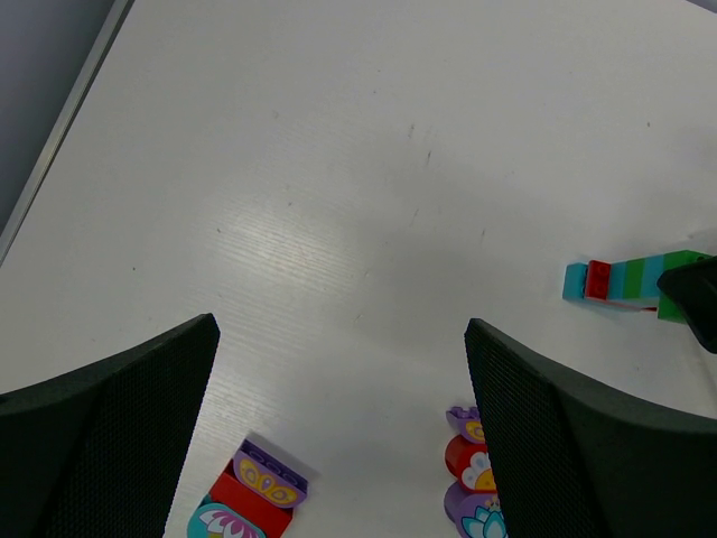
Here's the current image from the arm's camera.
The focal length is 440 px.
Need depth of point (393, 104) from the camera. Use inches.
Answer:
Around 15.9 inches.
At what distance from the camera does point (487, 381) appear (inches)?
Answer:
Around 4.9 inches.
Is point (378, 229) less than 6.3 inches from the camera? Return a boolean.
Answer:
False
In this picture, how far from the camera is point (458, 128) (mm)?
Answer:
Around 407 millimetres.
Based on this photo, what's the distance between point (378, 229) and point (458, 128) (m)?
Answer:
Around 0.123 metres.
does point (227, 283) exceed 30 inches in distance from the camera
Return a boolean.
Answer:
False
